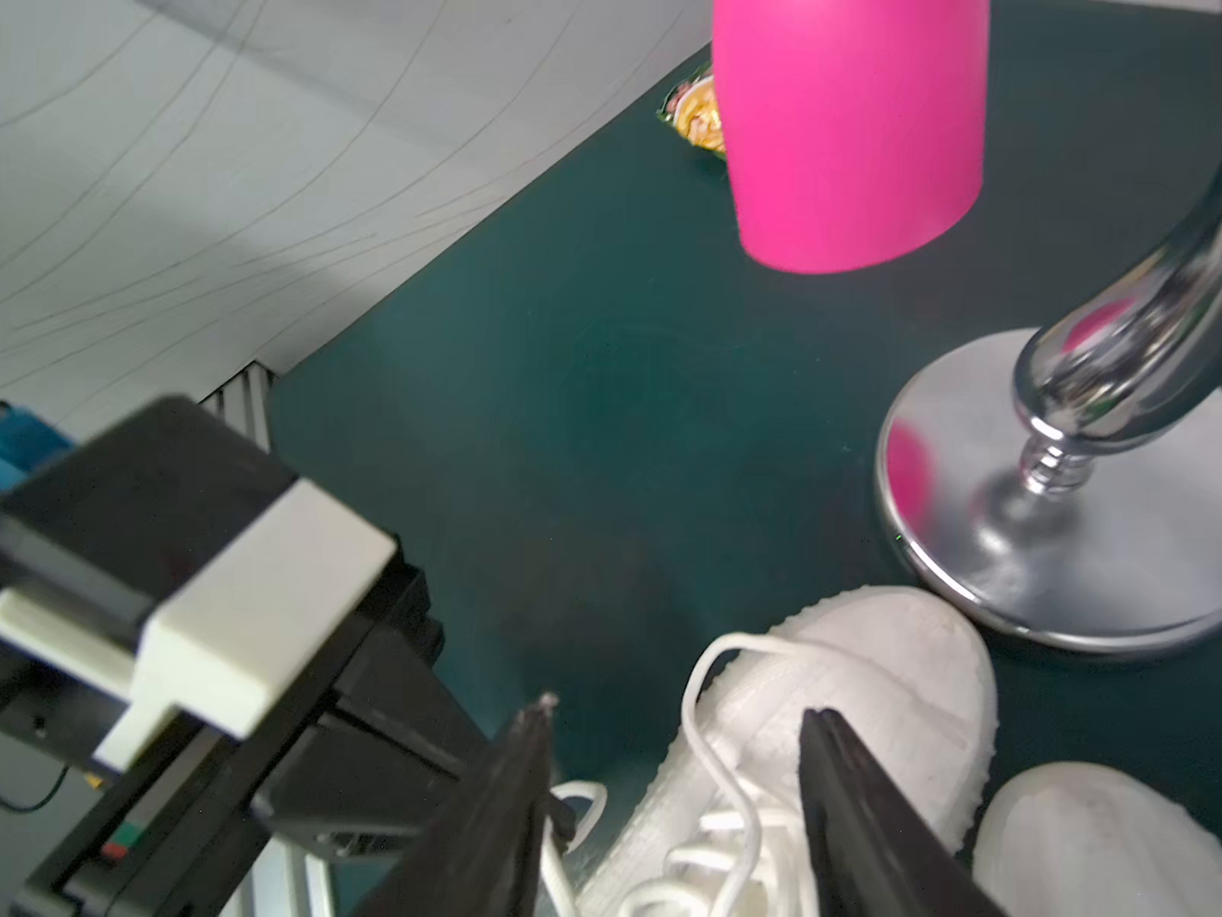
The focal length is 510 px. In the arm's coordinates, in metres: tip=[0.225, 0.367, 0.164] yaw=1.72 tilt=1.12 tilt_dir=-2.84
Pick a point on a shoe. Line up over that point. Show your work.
Shoe: at (1087, 845)
Where the gripper would land: (750, 795)
Gap right in the picture ≈ 0.101 m
Gap up in the picture ≈ -0.012 m
Picture right, in the arm's axes = (cos(yaw), sin(yaw)) = (cos(1.72), sin(1.72)) = (-0.149, 0.989)
Picture up, in the arm's axes = (-sin(yaw), cos(yaw)) = (-0.989, -0.149)
Move = gap right × picture right + gap up × picture up = 0.101 × (-0.149, 0.989) + (-0.012) × (-0.989, -0.149) = (-0.003, 0.102) m
Target = tip + move = (0.225, 0.367) + (-0.003, 0.102) = (0.222, 0.469) m
Length of the move = √((-0.003)² + 0.102²) = 0.102 m
Lined up before the move (within 0.02 m)? 0.102 ≥ 0.02, so no
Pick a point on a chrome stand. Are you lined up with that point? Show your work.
Chrome stand: at (1123, 552)
Where the gripper would land: (750, 795)
Gap right in the picture ≈ 0.152 m
Gap up in the picture ≈ 0.077 m
Picture right, in the arm's axes = (cos(yaw), sin(yaw)) = (cos(1.72), sin(1.72)) = (-0.149, 0.989)
Picture up, in the arm's axes = (-sin(yaw), cos(yaw)) = (-0.989, -0.149)
Move = gap right × picture right + gap up × picture up = 0.152 × (-0.149, 0.989) + 0.077 × (-0.989, -0.149) = (-0.099, 0.139) m
Target = tip + move = (0.225, 0.367) + (-0.099, 0.139) = (0.126, 0.506) m
Length of the move = √((-0.099)² + 0.139²) = 0.171 m
Lined up (within 0.02 m)? 0.171 ≥ 0.02, so no
